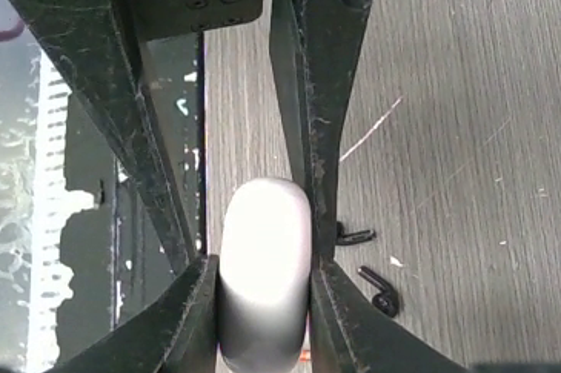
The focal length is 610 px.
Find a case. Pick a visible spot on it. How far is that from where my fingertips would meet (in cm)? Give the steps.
Where the fingertips would meet: at (264, 269), depth ≈ 14.9 cm
Case: at (263, 267), depth ≈ 12.9 cm
Ahead = object depth - fingertip depth = 12.9 - 14.9 = -2.0 cm
Right of the fingertips ≈ 0.0 cm
Down from the fingertips ≈ -0.3 cm
Straight-line distance = sqrt(ahead^2 + right^2 + down^2) = sqrt((-2.0)^2 + 0.0^2 + (-0.3)^2) = 2.0 cm
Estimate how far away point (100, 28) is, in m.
0.122
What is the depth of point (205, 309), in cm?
11.4
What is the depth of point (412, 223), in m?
0.338
